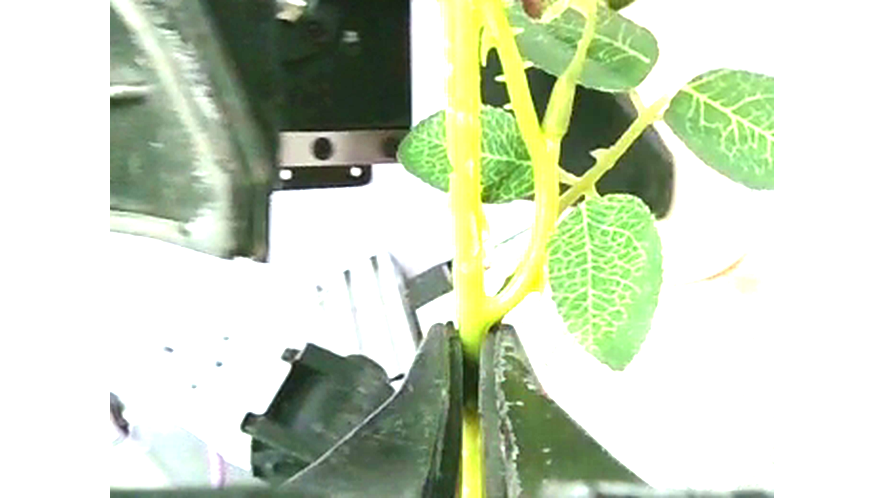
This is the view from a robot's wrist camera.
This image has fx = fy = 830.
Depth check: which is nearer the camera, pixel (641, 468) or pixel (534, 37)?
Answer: pixel (534, 37)
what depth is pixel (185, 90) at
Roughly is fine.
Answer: ~13 centimeters
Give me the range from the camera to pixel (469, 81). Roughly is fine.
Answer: ~12 centimeters
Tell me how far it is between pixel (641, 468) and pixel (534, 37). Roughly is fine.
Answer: ~42 centimeters
